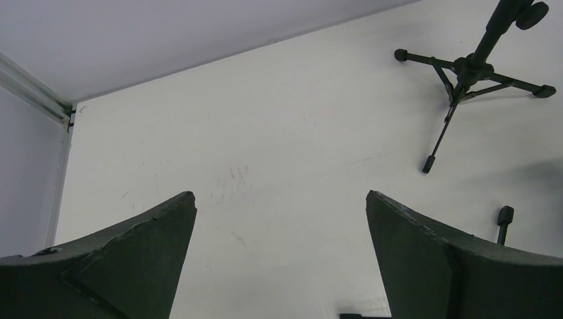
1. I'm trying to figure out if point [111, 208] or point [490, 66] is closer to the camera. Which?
point [490, 66]
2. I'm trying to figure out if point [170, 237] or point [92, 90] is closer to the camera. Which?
point [170, 237]
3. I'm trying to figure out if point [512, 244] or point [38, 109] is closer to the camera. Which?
point [512, 244]
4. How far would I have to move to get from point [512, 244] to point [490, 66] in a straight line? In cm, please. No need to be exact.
about 19 cm
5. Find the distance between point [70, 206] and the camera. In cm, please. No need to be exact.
about 42 cm
